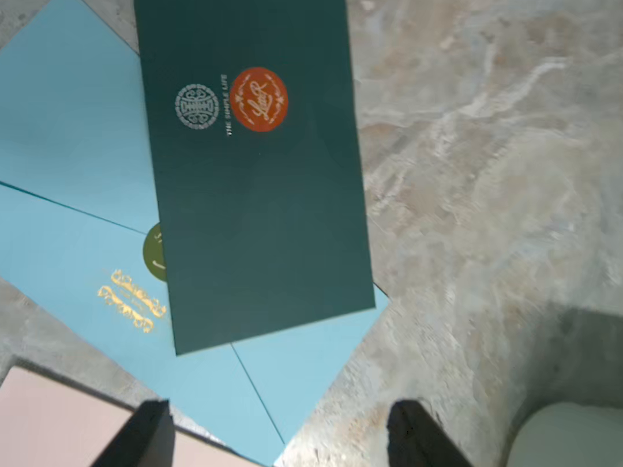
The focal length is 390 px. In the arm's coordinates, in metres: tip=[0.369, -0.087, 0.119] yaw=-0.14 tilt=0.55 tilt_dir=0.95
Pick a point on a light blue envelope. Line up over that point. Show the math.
Light blue envelope: pixel (45, 156)
Going straight down, the gripper lands at: (222, 305)
Offset right in the image ≈ -0.080 m
Offset up in the image ≈ 0.069 m
Image right, in the arm's axes = (cos(yaw), sin(yaw)) = (cos(-0.14), sin(-0.14)) = (0.990, -0.140)
Image up, in the arm's axes = (-sin(yaw), cos(yaw)) = (0.140, 0.990)
Move = offset right × image right + offset up × image up = -0.080 × (0.990, -0.140) + 0.069 × (0.140, 0.990) = (-0.070, 0.080) m
New position = tip + move = (0.369, -0.087) + (-0.070, 0.080) = (0.299, -0.007) m
Length of the move = √((-0.070)² + 0.080²) = 0.106 m
Lined up before the move (within 0.02 m)? 0.106 ≥ 0.02, so no
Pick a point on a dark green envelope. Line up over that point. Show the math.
Dark green envelope: pixel (259, 202)
Going straight down, the gripper lands at: (222, 305)
Offset right in the image ≈ 0.019 m
Offset up in the image ≈ 0.049 m
Image right, in the arm's axes = (cos(yaw), sin(yaw)) = (cos(-0.14), sin(-0.14)) = (0.990, -0.140)
Image up, in the arm's axes = (-sin(yaw), cos(yaw)) = (0.140, 0.990)
Move = offset right × image right + offset up × image up = 0.019 × (0.990, -0.140) + 0.049 × (0.140, 0.990) = (0.026, 0.046) m
New position = tip + move = (0.369, -0.087) + (0.026, 0.046) = (0.395, -0.041) m
Length of the move = √(0.026² + 0.046²) = 0.053 m
Lined up before the move (within 0.02 m)? 0.053 ≥ 0.02, so no
